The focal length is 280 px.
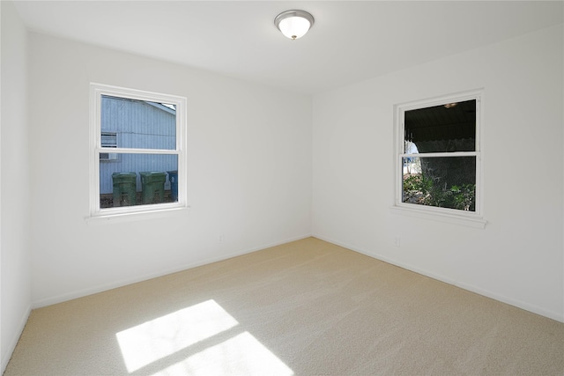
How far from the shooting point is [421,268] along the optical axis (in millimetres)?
3375

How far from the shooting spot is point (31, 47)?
2465 millimetres

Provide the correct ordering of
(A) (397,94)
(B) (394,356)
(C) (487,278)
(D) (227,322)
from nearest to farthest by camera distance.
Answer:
(B) (394,356) → (D) (227,322) → (C) (487,278) → (A) (397,94)

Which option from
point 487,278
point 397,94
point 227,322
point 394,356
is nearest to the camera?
point 394,356

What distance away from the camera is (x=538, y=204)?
2494 millimetres

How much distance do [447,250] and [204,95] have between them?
11.3ft

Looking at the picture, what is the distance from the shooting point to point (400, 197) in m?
3.67

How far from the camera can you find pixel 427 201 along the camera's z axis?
3418mm

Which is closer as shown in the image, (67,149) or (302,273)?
(67,149)

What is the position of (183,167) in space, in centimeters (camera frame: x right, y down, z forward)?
(-124, -26, 348)

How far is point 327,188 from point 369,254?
49.5 inches

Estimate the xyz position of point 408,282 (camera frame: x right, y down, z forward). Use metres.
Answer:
(1.43, 1.07, 3.12)

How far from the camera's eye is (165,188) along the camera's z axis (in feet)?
11.2

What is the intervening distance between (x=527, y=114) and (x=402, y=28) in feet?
4.57

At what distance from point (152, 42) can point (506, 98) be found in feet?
11.4

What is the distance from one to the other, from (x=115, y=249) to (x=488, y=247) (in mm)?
3893

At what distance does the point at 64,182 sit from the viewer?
2672 millimetres

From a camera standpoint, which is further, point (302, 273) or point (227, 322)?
point (302, 273)

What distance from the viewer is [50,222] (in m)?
2.62

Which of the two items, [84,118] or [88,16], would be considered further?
[84,118]

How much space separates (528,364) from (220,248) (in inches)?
126

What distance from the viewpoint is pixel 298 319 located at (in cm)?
241

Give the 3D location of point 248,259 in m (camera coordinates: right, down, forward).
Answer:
(-0.46, 0.99, 3.86)
